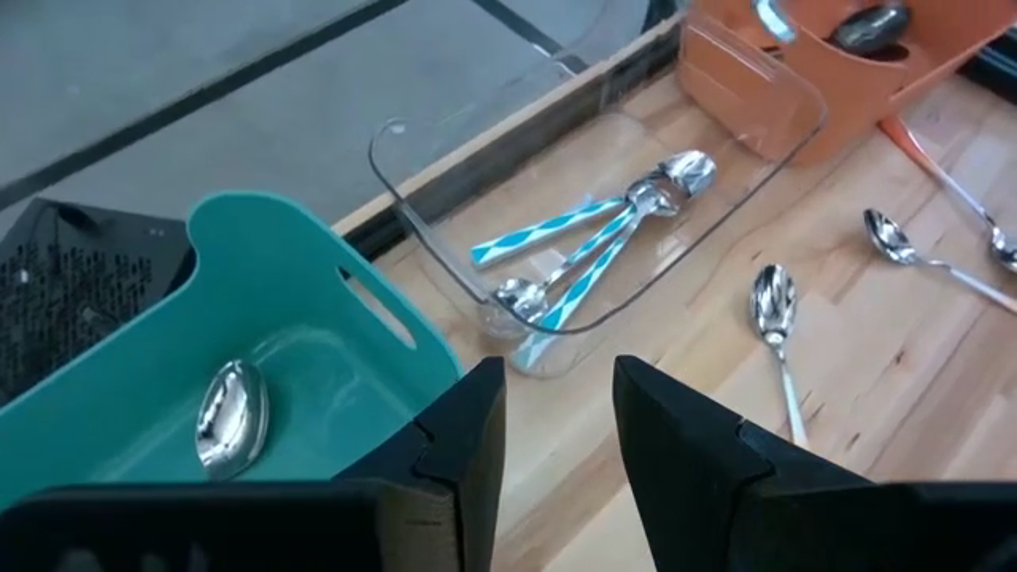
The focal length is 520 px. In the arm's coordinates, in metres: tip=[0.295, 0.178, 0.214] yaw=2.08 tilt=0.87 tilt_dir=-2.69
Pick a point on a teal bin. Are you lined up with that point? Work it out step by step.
Teal bin: pixel (240, 320)
Where the gripper would land if it went straight down: (509, 510)
Offset right in the picture: about -0.164 m
Offset up in the picture: about 0.101 m
Picture right, in the arm's axes = (cos(yaw), sin(yaw)) = (cos(2.08), sin(2.08)) = (-0.487, 0.873)
Picture up, in the arm's axes = (-sin(yaw), cos(yaw)) = (-0.873, -0.487)
Move = offset right * picture right + offset up * picture up = -0.164 * (-0.487, 0.873) + 0.101 * (-0.873, -0.487) = (-0.008, -0.192) m
Goal = tip + move = (0.295, 0.178) + (-0.008, -0.192) = (0.287, -0.014) m
Distance to move = sqrt((-0.008)^2 + (-0.192)^2) = 0.192 m
Lined up (within 0.02 m)? 0.192 >= 0.02, so no
